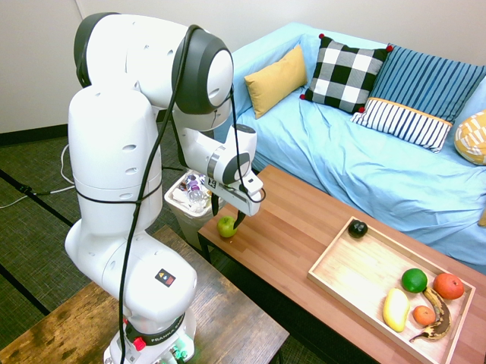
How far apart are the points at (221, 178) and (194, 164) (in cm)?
8.3
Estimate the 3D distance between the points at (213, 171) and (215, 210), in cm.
27.9
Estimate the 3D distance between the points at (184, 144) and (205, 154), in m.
0.058
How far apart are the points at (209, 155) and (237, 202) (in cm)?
22.0
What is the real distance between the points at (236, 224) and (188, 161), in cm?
29.4
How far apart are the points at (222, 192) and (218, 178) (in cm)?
18.4
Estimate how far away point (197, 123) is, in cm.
58.1
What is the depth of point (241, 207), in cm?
91.9
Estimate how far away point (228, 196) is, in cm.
93.9
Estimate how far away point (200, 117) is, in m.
0.560
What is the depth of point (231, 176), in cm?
76.2
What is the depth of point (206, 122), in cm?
57.3
